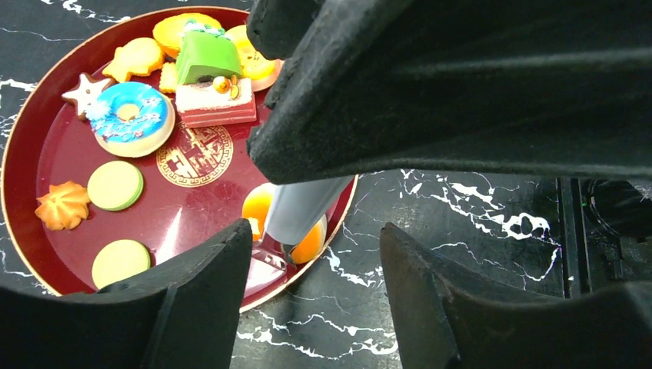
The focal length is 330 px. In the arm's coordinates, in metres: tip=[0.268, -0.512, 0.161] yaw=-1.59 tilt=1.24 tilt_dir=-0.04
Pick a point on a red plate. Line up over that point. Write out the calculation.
Red plate: at (202, 178)
Going straight down, the gripper lands at: (314, 227)
Offset right in the picture ≈ -0.097 m
Offset up in the picture ≈ 0.078 m
Picture right, in the arm's axes = (cos(yaw), sin(yaw)) = (cos(-1.59), sin(-1.59)) = (-0.019, -1.000)
Picture up, in the arm's axes = (-sin(yaw), cos(yaw)) = (1.000, -0.019)
Move = offset right × picture right + offset up × picture up = -0.097 × (-0.019, -1.000) + 0.078 × (1.000, -0.019) = (0.080, 0.096) m
Goal = tip + move = (0.268, -0.512) + (0.080, 0.096) = (0.348, -0.416) m
Distance to move = √(0.080² + 0.096²) = 0.125 m
Lined up to begin with (within 0.02 m)? 0.125 ≥ 0.02, so no
